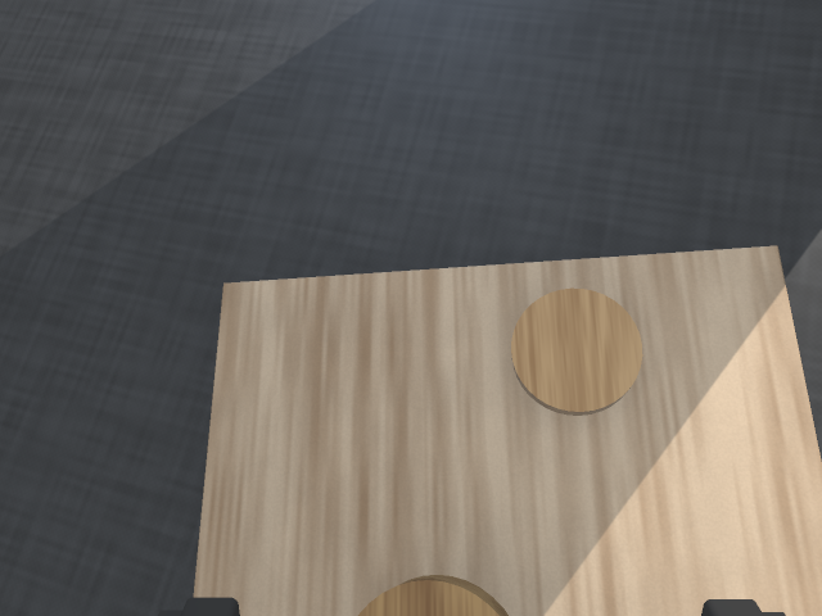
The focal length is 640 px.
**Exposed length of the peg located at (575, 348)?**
0.3 inches

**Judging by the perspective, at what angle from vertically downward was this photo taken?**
21°

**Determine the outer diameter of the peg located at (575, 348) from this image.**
1.6 inches

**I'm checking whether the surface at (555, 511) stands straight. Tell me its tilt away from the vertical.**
90°

